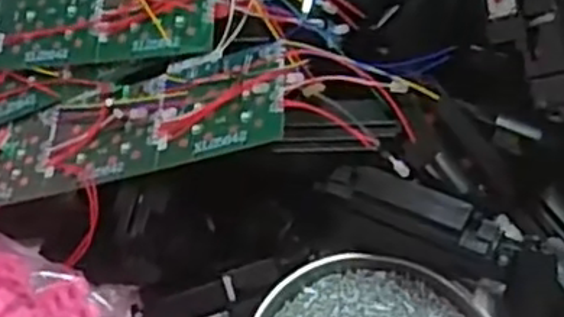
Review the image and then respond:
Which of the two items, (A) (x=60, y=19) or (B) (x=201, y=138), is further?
(A) (x=60, y=19)

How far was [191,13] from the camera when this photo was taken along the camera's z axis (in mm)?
485

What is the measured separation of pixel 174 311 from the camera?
18.44 inches

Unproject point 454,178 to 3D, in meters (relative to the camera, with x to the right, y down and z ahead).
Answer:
(0.094, 0.011, 0.461)

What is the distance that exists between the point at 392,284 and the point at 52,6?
10.44 inches

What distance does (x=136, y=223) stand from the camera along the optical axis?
17.01 inches

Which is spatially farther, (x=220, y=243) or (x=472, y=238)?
(x=220, y=243)

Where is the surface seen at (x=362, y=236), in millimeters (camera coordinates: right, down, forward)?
(46, 45, 484)

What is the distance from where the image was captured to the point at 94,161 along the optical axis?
465 mm

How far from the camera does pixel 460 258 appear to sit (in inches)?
17.29

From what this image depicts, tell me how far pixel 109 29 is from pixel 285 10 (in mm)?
105

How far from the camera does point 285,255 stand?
47.9 centimetres

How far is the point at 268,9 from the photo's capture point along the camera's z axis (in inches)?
18.95

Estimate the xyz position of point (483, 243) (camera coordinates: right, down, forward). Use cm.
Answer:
(10.3, 4.4, 43.5)

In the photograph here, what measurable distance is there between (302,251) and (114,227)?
0.364 ft

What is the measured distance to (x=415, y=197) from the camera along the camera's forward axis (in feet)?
1.46

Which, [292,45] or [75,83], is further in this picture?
[75,83]

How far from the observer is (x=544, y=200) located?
50.2 cm

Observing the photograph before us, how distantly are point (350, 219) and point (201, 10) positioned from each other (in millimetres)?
147

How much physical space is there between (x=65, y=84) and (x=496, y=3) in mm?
254

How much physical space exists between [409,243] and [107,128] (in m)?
0.18
